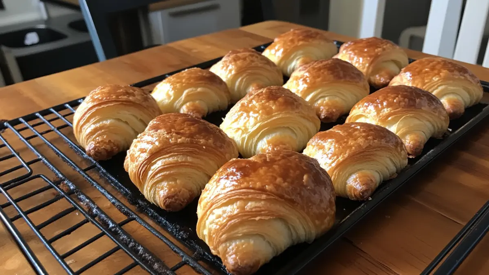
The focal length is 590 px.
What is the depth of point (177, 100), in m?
0.617
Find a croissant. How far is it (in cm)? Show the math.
Position in the image: (176, 159)
Edges: (134, 183), (223, 133)
Size in pixels = √((223 − 134)² + (183 − 133)²) = 102 px
Physical size ≈ 8.5 cm
Depth = focal length × physical size / size in pixels = 590 × 8.5 / 102 = 49.2 cm
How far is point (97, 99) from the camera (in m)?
0.565
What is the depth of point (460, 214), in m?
0.472
